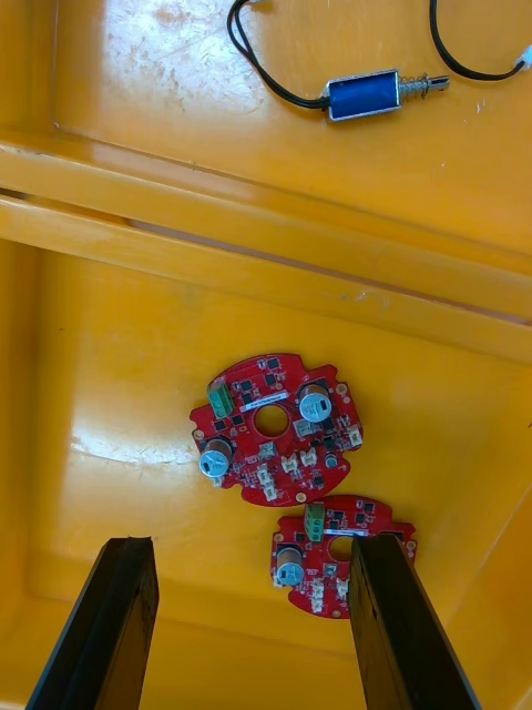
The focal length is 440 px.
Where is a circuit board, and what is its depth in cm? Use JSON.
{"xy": [320, 417], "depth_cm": 22.2}
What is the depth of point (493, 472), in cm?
25.8
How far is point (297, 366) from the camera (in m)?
0.235
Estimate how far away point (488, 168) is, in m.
0.198
